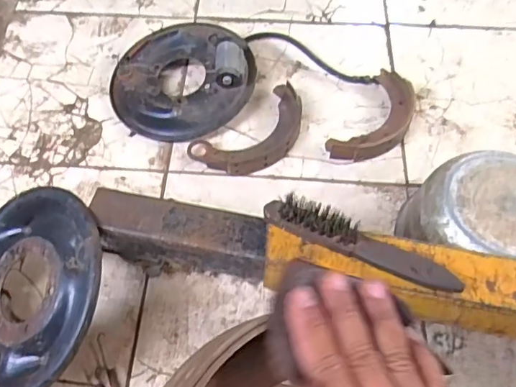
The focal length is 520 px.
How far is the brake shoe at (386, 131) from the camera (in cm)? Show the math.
Opposite edges: (397, 72), (332, 158)
True size across the line of sight ≈ 19.1 cm
Apparent size = √((397 − 332)² + (158 − 72)²) = 108 px
Distance = focal length × true size / apparent size = 520 × 19.1 / 108 = 92.0 cm
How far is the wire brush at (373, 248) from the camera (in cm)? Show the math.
Opposite edges: (265, 205), (463, 282)
True size across the line of sight ≈ 24.6 cm
Apparent size = √((463 − 265)² + (282 − 205)²) = 212 px
Distance = focal length × true size / apparent size = 520 × 24.6 / 212 = 60.3 cm
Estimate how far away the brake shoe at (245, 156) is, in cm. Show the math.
Opposite edges: (191, 158), (295, 90)
True size across the line of sight ≈ 21.9 cm
Apparent size = √((295 − 191)² + (158 − 90)²) = 124 px
Distance = focal length × true size / apparent size = 520 × 21.9 / 124 = 91.8 cm
